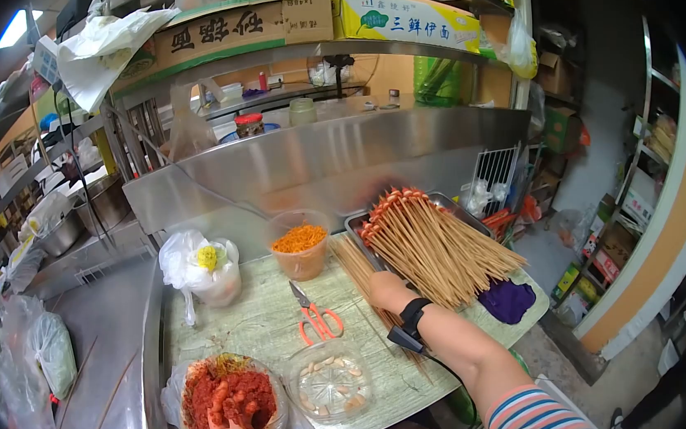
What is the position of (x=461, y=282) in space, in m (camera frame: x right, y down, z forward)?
(0.267, 0.149, 0.511)

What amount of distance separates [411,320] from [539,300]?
17.45 inches

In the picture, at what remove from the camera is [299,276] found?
0.624 meters

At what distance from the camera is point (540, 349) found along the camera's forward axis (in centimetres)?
83.7

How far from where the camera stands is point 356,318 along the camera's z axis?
53.5 cm

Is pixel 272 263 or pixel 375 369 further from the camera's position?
pixel 272 263

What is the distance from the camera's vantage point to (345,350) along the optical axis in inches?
18.54

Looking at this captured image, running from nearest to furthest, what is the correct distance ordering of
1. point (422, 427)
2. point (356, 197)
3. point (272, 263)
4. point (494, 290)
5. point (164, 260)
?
point (422, 427) < point (164, 260) < point (494, 290) < point (272, 263) < point (356, 197)

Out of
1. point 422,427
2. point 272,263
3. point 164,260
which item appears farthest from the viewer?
point 272,263

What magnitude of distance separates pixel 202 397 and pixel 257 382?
0.384 feet

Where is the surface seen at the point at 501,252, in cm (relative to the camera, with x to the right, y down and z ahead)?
(42.6, 9.5, 58.2)

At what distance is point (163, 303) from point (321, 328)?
469 millimetres

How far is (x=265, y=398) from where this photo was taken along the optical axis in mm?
347

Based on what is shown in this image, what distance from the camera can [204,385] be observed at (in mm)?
345

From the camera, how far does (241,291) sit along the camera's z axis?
0.604 m

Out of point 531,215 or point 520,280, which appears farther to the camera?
point 531,215

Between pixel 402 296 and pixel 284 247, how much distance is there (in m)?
0.308

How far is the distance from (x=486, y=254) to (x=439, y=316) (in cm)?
32.3

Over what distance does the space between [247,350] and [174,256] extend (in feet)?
0.872

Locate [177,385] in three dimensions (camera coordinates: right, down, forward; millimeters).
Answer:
(-347, 349, 353)

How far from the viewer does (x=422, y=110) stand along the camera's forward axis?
1491 millimetres

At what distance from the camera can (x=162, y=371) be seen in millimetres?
387
